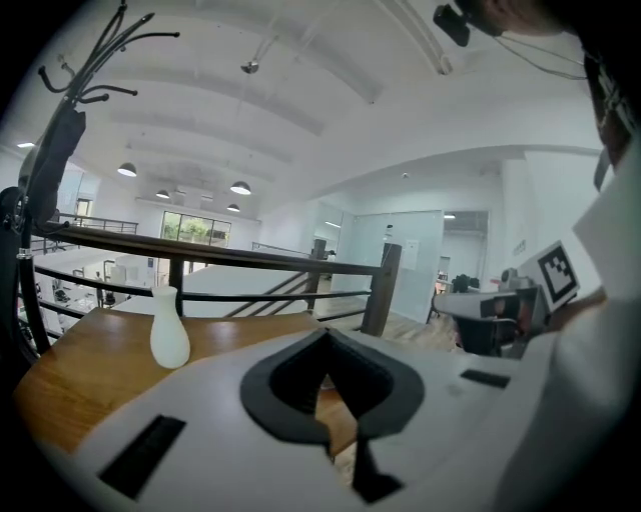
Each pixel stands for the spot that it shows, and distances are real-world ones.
From the spot at pixel (316, 123) to the spot at pixel (325, 242) it is 2.6 m.
The spot at pixel (309, 156) sits 3.2 m from the camera.
The distance separating the spot at pixel (343, 279) and the spot at pixel (409, 264) is roughly 2.0 m.
The spot at pixel (343, 279) is at a depth of 4.5 m.
The Euclidean distance from the spot at pixel (309, 156) to the spot at pixel (422, 201) measures 2.8 m.
Subtracting the depth of the spot at pixel (434, 131) from that of the spot at pixel (409, 264) gives 2.0 m.
The spot at pixel (325, 242) appears at a camera distance of 2.7 m.
